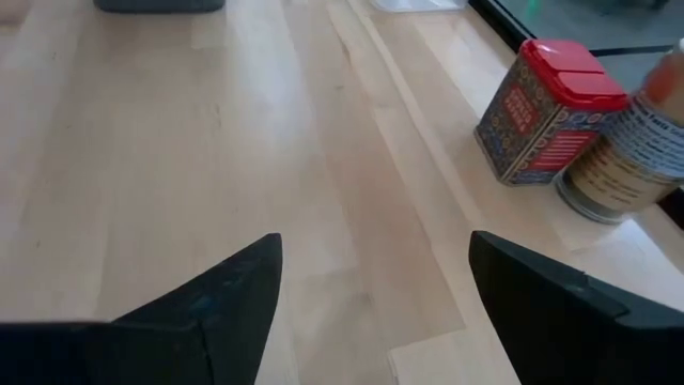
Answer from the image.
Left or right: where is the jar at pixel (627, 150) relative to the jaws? Right
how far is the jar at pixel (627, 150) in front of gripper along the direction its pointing ~4.2in
